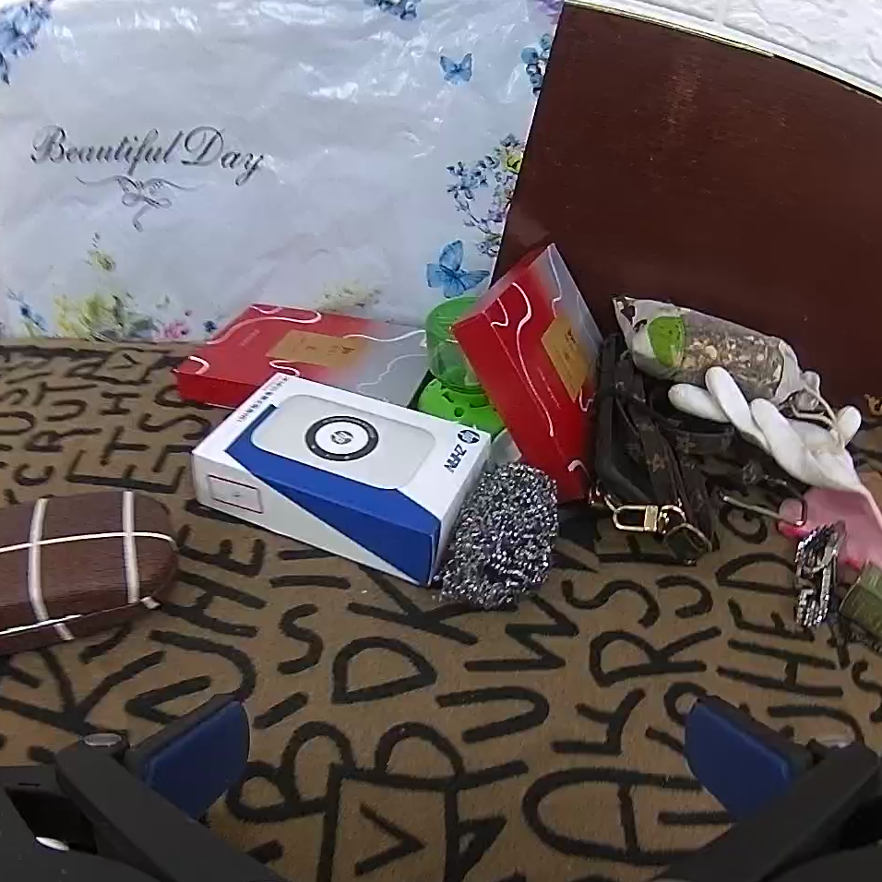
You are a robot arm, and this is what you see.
> Which vertical line of a 3x3 composition grid lies closer to the floral bag at column 200, row 169: left or right?
left
> Which way should a wrist camera swing, left or right, to re-center its view from the steel scrubber to the white glove?
right
> Which way, right or left, should the robot turn its wrist to bring the white glove to the middle of the picture?
right
> To drag the dark wooden board at column 800, row 215 toward the centre of the photo, which way should it be pulled, left or right?
left
